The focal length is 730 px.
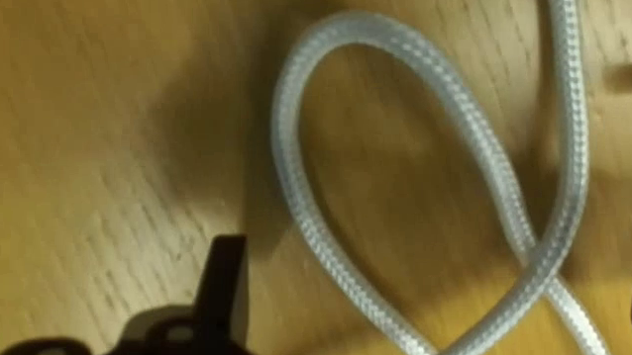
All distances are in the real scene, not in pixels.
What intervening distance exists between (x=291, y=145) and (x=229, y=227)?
0.03 m

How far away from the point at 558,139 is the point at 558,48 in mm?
23

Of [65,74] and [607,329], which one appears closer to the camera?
[65,74]

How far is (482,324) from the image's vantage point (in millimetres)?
177

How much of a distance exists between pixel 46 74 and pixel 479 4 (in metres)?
0.10

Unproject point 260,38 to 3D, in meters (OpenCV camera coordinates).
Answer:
(-0.013, -0.032, 0.165)

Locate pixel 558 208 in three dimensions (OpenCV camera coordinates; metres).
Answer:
(0.056, 0.007, 0.170)

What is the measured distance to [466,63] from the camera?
167 millimetres

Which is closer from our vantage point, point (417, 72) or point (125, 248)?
point (417, 72)

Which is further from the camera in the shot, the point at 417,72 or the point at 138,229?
the point at 138,229

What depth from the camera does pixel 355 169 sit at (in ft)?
0.57

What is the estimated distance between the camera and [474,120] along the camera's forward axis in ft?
0.52

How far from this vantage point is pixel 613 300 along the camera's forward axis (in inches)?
7.30

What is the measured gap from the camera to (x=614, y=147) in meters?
0.17

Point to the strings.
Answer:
(571, 70)

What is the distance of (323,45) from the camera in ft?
0.53

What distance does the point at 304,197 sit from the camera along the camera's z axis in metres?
0.17

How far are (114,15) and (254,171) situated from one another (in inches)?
1.90
